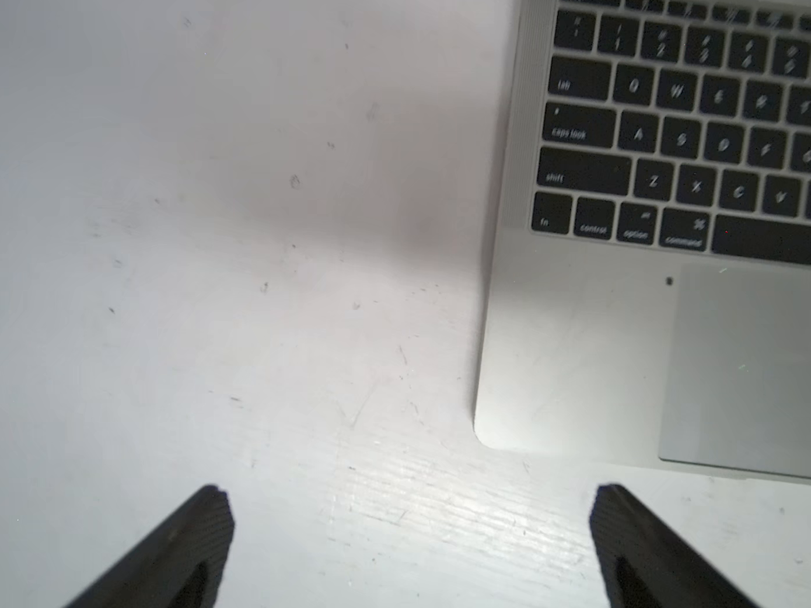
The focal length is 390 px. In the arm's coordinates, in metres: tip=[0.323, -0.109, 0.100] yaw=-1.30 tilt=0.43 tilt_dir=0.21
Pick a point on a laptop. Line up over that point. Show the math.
Laptop: pixel (732, 309)
Going straight down, the gripper lands at: (408, 384)
Error right in the picture ≈ 0.149 m
Error up in the picture ≈ 0.032 m
Picture right, in the arm's axes = (cos(yaw), sin(yaw)) = (cos(-1.30), sin(-1.30)) = (0.267, -0.964)
Picture up, in the arm's axes = (-sin(yaw), cos(yaw)) = (0.964, 0.267)
Move = error right · picture right + error up · picture up = 0.149 · (0.267, -0.964) + 0.032 · (0.964, 0.267) = (0.071, -0.135) m
Goal = tip + move = (0.323, -0.109) + (0.071, -0.135) = (0.394, -0.244) m
Distance to move = √(0.071² + (-0.135)²) = 0.153 m
Lined up already (within 0.02 m)? 0.153 ≥ 0.02, so no
